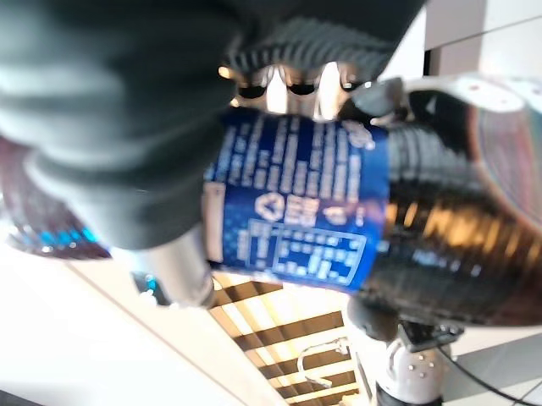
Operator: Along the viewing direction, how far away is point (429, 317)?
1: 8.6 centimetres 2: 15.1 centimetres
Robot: 1
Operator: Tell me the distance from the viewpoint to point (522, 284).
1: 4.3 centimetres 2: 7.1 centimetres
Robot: 2
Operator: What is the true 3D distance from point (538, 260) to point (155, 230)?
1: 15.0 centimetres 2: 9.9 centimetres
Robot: 2
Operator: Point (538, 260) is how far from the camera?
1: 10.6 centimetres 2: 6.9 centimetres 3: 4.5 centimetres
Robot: 2
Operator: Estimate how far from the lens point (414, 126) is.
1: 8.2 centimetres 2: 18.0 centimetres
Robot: 1
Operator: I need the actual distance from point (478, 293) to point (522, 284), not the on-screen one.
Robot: 1.1 centimetres.
